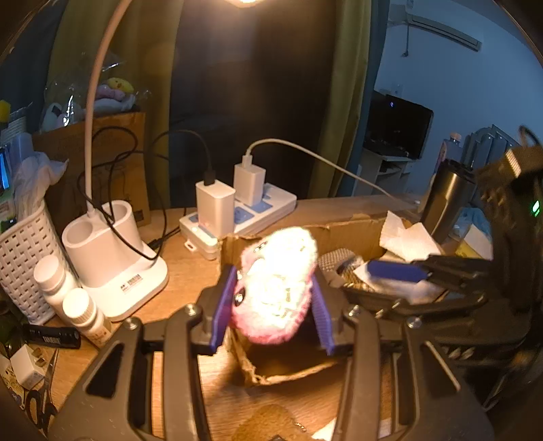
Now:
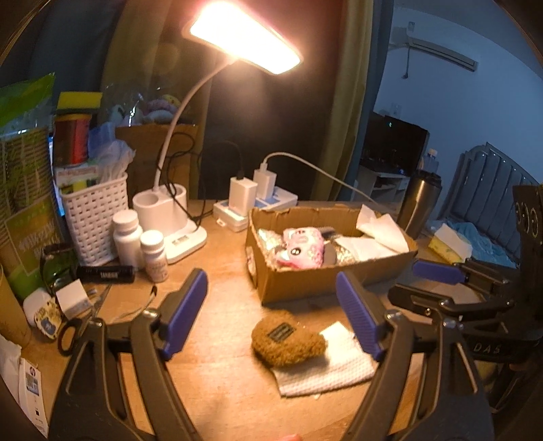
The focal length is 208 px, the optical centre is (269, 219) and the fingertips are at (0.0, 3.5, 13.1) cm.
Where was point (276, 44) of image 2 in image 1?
out of view
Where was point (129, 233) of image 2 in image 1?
[54, 292]
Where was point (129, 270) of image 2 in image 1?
[71, 334]
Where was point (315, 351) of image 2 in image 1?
out of view
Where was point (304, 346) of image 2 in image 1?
out of view
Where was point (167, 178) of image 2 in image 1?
[109, 194]
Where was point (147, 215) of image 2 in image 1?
[81, 255]
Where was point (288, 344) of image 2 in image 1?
out of view
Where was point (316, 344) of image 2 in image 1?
out of view
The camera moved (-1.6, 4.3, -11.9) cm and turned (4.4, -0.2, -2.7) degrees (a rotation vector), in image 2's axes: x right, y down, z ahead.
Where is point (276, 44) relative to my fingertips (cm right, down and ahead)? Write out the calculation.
Same point in image 1: out of view, so can't triangulate
Depth by eye ≈ 15.0 cm
Right of the camera ≈ 0.6 cm
Down from the camera ≈ -17.2 cm
Offset = (right, down, depth) - fingertips = (0.6, -17.2, 15.0) - (0.0, 3.5, 13.1) = (0.6, -20.7, 1.9) cm
If I closed now, would that point be between the fingertips? no
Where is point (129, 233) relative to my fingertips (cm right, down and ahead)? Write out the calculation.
Same point in image 1: (54, 292)
Lens distortion: too large to triangulate
Depth by eye ≈ 20.8 cm
Right of the camera ≈ -16.8 cm
Down from the camera ≈ 1.7 cm
Offset = (right, down, depth) - fingertips = (-16.8, 1.7, 20.8) - (0.0, 3.5, 13.1) = (-16.8, -1.8, 7.7) cm
If I closed now, would that point be between the fingertips? no
